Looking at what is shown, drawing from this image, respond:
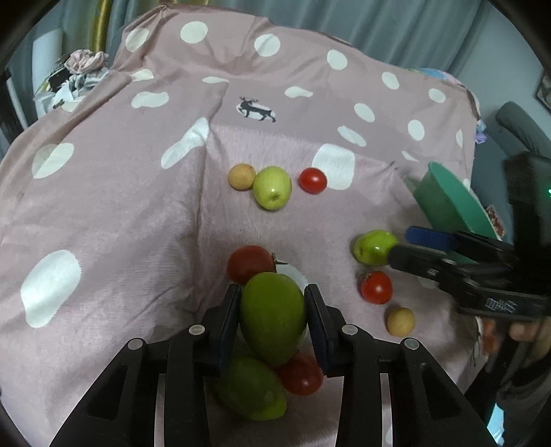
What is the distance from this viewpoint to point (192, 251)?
126mm

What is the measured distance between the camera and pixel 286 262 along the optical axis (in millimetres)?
169

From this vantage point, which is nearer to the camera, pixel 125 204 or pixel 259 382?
pixel 259 382

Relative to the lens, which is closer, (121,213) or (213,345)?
(213,345)

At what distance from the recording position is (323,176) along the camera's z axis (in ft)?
0.73

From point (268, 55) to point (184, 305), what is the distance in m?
0.57

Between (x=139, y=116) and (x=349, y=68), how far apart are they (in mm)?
558

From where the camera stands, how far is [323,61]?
421 millimetres

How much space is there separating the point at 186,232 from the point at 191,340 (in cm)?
7.4

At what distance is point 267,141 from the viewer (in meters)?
0.22

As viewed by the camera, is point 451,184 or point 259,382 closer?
point 259,382

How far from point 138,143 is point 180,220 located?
0.16 meters

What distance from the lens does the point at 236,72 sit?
1.333 ft

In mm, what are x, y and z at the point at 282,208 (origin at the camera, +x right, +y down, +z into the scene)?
(8, -25, 204)

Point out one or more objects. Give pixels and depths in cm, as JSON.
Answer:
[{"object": "big green mango", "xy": [273, 316], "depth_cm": 9.4}, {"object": "pink spotted cloth", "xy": [121, 206], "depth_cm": 14.8}, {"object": "red tomato", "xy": [312, 181], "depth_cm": 21.8}, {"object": "brown fruit", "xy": [242, 176], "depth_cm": 18.7}, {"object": "green apple", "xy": [272, 187], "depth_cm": 17.6}]

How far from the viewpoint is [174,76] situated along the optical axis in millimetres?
329

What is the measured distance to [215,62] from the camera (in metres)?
0.38

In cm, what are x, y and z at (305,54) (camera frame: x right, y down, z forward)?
(8.4, -47.5, 40.5)
